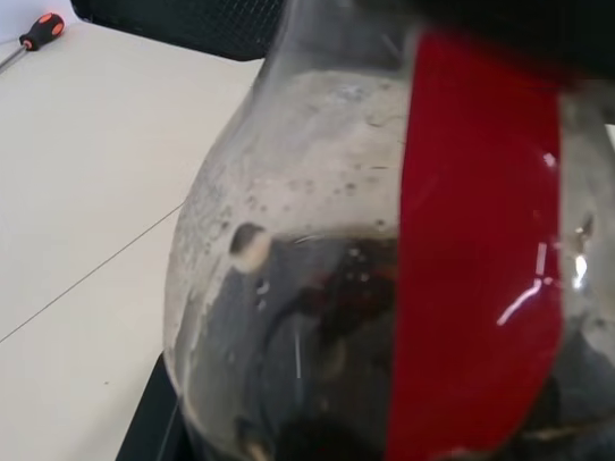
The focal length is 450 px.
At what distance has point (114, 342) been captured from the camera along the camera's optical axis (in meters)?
0.25

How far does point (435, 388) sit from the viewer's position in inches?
2.59

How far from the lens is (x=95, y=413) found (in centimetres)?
21.7

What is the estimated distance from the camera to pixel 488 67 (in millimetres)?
81

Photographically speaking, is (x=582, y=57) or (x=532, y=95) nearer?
(x=582, y=57)

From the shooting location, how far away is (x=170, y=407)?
67 millimetres

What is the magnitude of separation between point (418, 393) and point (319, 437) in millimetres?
16

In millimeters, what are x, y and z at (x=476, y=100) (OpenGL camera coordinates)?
(32, 25, -84)

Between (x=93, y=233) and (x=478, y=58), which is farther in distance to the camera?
(x=93, y=233)

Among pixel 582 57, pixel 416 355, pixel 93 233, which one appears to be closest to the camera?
pixel 582 57

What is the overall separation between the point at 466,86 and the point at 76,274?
269 millimetres

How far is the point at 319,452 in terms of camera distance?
0.211 feet

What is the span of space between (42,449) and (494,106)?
0.751 feet

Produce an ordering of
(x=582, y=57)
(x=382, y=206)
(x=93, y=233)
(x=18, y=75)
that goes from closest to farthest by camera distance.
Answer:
(x=582, y=57), (x=382, y=206), (x=93, y=233), (x=18, y=75)

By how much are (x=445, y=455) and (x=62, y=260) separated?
0.941 ft

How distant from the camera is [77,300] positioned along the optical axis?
267 millimetres

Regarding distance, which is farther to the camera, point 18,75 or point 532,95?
point 18,75

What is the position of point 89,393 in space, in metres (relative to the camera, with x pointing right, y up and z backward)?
(-0.107, -0.080, -0.225)

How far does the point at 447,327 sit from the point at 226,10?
0.230ft

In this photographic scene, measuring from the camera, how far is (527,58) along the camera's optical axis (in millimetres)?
55

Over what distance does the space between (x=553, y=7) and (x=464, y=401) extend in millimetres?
53

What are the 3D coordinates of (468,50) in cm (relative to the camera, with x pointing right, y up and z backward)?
(3.0, 3.4, -8.1)

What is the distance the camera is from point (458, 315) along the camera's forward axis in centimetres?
7.2
